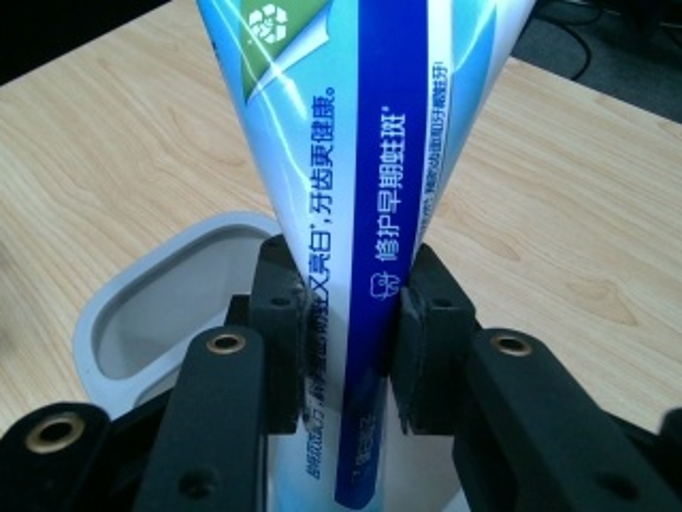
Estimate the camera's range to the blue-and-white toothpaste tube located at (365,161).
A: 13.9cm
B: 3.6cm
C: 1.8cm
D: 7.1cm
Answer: D: 7.1cm
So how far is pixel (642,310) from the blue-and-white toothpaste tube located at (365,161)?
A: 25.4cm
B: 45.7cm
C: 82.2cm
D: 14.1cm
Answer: A: 25.4cm
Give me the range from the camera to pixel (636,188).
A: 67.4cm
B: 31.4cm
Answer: B: 31.4cm
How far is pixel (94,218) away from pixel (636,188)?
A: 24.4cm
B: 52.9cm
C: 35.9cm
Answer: C: 35.9cm
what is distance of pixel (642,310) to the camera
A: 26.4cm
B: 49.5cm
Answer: A: 26.4cm
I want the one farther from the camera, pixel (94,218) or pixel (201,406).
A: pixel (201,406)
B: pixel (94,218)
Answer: B: pixel (94,218)
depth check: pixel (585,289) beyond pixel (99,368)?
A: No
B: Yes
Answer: B: Yes
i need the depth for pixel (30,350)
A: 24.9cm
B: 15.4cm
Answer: A: 24.9cm
